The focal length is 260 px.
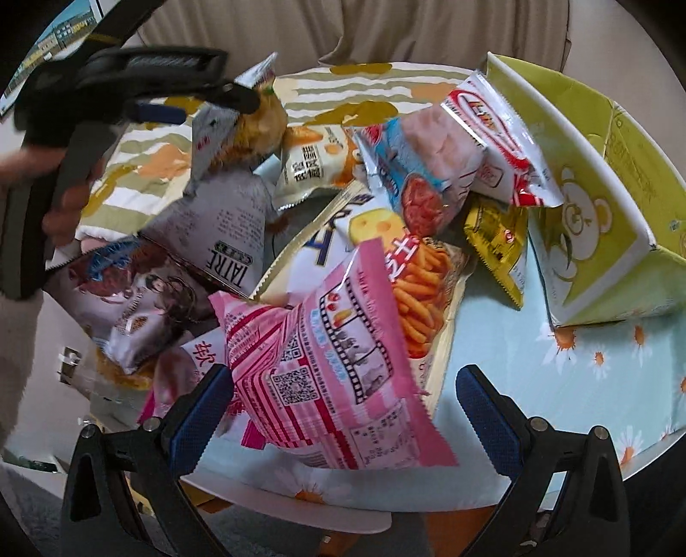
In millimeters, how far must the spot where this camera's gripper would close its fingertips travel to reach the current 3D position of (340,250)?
58

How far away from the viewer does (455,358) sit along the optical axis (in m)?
0.16

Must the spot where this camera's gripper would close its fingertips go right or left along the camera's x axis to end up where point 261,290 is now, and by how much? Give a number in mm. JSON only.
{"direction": "left", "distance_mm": 46}

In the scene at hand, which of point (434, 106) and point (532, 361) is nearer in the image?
point (434, 106)

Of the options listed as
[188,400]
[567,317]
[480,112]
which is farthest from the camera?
[567,317]

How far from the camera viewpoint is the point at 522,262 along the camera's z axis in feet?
0.50

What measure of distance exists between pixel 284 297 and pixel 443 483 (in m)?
0.15

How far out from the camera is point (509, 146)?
109mm

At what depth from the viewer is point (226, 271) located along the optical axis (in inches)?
6.99

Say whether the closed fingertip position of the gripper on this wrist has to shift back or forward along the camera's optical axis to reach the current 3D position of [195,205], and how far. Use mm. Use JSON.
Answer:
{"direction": "forward", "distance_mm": 29}

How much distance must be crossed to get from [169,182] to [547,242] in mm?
858

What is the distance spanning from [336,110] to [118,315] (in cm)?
79.7

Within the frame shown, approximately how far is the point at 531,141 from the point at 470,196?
2.29 inches

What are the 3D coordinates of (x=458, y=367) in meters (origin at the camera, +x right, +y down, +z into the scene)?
(0.077, 0.051, 0.159)

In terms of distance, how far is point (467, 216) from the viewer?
0.14 metres

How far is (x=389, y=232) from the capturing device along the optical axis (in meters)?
0.12

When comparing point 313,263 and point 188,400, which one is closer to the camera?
point 188,400

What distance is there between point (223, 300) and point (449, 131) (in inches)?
6.11

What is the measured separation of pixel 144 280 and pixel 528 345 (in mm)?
264

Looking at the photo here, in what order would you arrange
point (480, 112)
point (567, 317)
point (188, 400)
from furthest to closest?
point (567, 317) > point (480, 112) > point (188, 400)

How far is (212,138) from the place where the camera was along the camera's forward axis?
156 mm

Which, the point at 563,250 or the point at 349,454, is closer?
the point at 349,454

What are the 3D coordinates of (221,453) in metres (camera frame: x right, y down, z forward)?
(-0.087, 0.116, 0.148)

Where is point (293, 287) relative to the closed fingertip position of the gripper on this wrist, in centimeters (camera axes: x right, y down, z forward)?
(-2.8, -3.9, 0.8)

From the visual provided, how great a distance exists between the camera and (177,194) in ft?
1.86

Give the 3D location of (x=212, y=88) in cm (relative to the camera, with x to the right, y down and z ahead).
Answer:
(-7.6, -11.9, 10.5)

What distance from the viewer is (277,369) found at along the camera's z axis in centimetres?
9.3
